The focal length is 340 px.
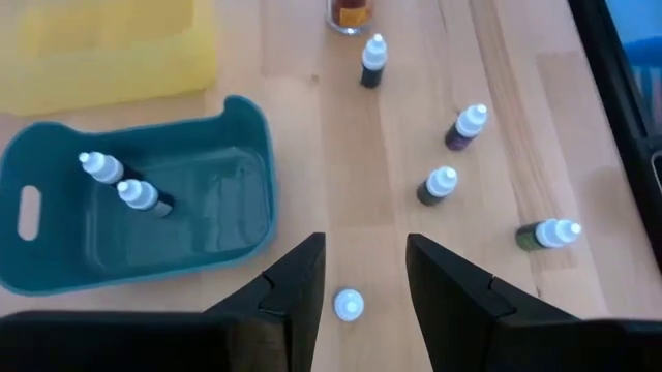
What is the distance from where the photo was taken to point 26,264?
0.19 m

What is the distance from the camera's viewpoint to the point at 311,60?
0.28m

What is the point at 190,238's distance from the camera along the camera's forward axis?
0.24 metres

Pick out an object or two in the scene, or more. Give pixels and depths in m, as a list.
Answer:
- teal tray (223, 118): 0.225 m
- small white-capped dropper bottle (348, 304): 0.192 m

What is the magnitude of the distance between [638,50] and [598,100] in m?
0.07

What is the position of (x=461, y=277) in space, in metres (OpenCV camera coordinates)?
(0.028, 0.019, 0.074)

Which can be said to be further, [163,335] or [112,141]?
[112,141]

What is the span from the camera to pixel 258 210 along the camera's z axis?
0.804ft

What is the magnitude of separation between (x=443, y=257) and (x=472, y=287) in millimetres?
17

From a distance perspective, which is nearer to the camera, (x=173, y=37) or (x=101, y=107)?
(x=173, y=37)

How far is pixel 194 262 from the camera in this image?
23.2cm

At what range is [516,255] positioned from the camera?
9.49 inches

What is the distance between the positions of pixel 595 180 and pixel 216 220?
0.954ft

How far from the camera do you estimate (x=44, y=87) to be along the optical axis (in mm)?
234

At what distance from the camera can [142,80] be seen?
0.809 feet

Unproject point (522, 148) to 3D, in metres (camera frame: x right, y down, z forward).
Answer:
(0.150, -0.033, 0.265)

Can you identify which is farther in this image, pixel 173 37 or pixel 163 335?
pixel 173 37

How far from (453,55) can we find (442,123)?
6.8 cm
